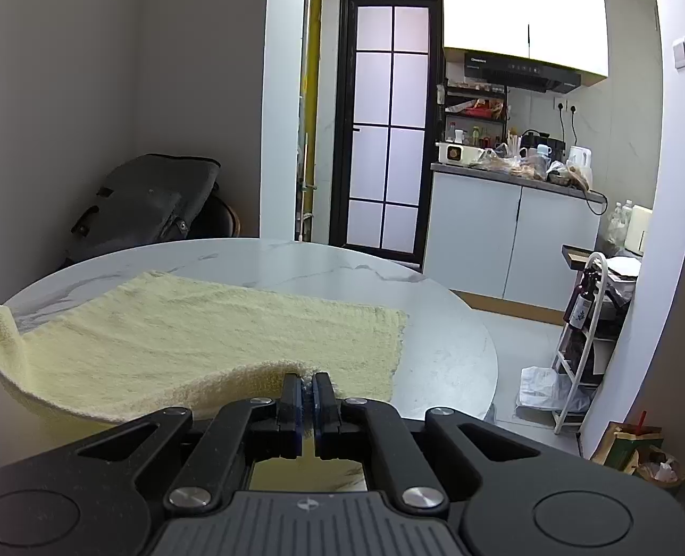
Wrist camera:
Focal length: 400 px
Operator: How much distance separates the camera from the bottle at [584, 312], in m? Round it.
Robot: 1.15
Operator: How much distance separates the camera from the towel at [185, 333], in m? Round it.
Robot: 0.35
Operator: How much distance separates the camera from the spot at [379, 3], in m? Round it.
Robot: 2.23
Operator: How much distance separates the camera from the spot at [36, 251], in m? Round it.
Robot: 0.82
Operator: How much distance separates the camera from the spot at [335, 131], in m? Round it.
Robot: 2.60
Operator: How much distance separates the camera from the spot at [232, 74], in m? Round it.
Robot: 0.94
